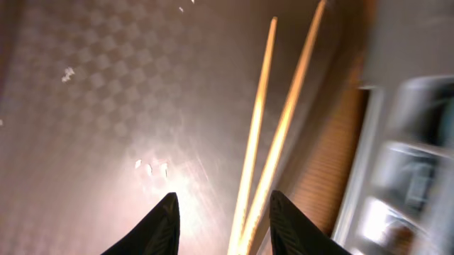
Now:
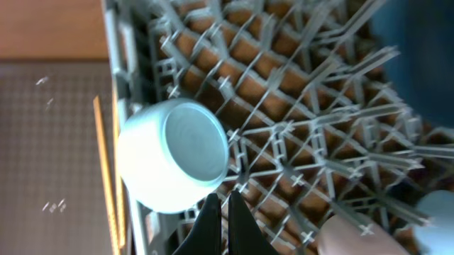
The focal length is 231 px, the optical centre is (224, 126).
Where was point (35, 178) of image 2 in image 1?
[128, 117]
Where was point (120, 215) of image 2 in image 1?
[251, 216]
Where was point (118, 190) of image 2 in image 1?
[259, 181]
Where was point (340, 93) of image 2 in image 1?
out of view
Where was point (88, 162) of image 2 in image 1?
[225, 123]
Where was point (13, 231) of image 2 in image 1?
[76, 181]
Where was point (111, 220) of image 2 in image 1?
[232, 217]
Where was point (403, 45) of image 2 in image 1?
out of view
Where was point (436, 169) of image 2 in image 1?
out of view
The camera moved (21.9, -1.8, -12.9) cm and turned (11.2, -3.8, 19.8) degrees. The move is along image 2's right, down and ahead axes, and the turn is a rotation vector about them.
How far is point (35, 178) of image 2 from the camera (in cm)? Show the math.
Match in image 1: (128, 117)
Lens distortion: small
Without the rotation = (128, 117) rotated by (-11.2, 3.8, -19.8) degrees = (153, 192)
Shift in x = 153 - 35 = 118 px
Pixels from centre = 153 - 224 = -71 px
Depth = (focal length · move right - pixels from centre · move ahead) / shift = (231 · 21.9 - (-71) · (-12.9)) / 118 = (5058.9 - 915.9) / 118 = 4143 / 118 = 35.1 cm
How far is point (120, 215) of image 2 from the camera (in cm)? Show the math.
Match in image 1: (251, 216)
Lens distortion: small
Without the rotation = (251, 216) rotated by (-11.2, 3.8, -19.8) degrees = (311, 254)
Shift in x = 311 - 120 = 191 px
Pixels from centre = 311 - 224 = 87 px
Depth = (focal length · move right - pixels from centre · move ahead) / shift = (231 · 21.9 - 87 · (-12.9)) / 191 = (5058.9 - (-1122.3)) / 191 = 6181.2 / 191 = 32.4 cm
